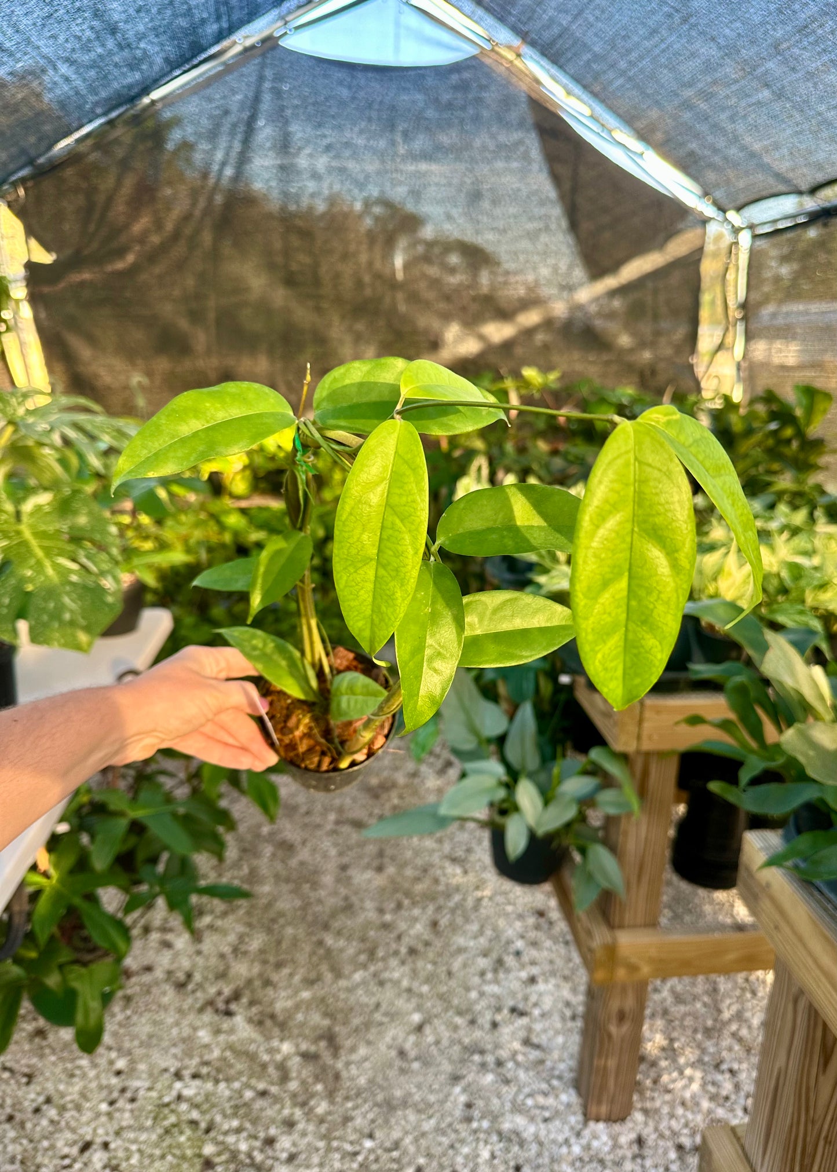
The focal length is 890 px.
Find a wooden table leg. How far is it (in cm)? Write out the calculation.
Position in the image: (634, 911)
Edges: (599, 1118), (655, 756)
Size in the image = √((655 - 599)² + (1118 - 756)²) = 366 px
Physical size ≈ 58.4 cm
Depth = focal length · physical size / size in the image = 890 · 58.4 / 366 = 142.0 cm
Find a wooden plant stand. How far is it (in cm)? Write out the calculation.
Position in the image: (636, 919)
Edges: (622, 1116), (661, 694)
Size in the image = √((661 - 622)² + (1116 - 694)²) = 424 px
Physical size ≈ 67.2 cm
Depth = focal length · physical size / size in the image = 890 · 67.2 / 424 = 141.1 cm
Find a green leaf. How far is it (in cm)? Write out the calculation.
Position in the image: (631, 563)
Edges: (619, 708), (643, 427)
Size in the image = √((643 - 619)² + (708 - 427)²) = 282 px
Physical size ≈ 17.1 cm
Depth = focal length · physical size / size in the image = 890 · 17.1 / 282 = 54.0 cm
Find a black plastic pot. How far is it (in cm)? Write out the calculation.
Position in the image: (527, 861)
Edges: (491, 853), (559, 865)
Size in the image = √((559 - 491)² + (865 - 853)²) = 69 px
Physical size ≈ 13.0 cm
Depth = focal length · physical size / size in the image = 890 · 13.0 / 69 = 167.7 cm
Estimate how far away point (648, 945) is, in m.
1.396
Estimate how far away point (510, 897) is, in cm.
189.8
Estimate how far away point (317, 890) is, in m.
1.917
